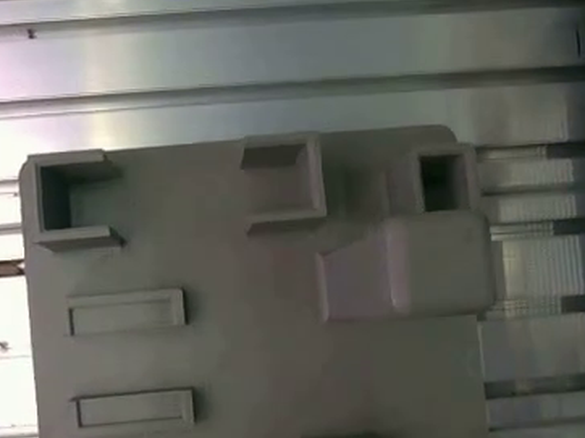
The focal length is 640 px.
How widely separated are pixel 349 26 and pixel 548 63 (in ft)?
0.343

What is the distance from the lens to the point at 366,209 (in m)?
0.323

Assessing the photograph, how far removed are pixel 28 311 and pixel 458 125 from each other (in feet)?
0.768

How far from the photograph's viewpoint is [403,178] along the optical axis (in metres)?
0.298

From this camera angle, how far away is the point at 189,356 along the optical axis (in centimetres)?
30.0

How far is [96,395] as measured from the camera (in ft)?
0.952

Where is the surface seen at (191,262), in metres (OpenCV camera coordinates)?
(-0.049, 0.021, 0.306)

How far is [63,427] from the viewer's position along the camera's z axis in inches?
11.26

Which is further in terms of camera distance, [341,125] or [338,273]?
[341,125]

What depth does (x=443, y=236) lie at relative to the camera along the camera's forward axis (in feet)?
0.595

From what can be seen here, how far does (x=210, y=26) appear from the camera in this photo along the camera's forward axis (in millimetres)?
333

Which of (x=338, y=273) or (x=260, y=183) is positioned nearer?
(x=338, y=273)

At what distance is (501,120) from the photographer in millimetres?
347

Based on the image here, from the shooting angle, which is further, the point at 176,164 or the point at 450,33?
the point at 450,33

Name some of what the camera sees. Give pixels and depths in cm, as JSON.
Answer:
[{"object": "ribbed aluminium table", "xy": [267, 49], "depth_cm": 33.5}, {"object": "grey holder tray", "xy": [251, 259], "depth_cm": 31.1}]

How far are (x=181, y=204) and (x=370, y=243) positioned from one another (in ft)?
0.443

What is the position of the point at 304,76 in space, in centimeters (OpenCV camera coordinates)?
(0.5, -7.1, 33.6)
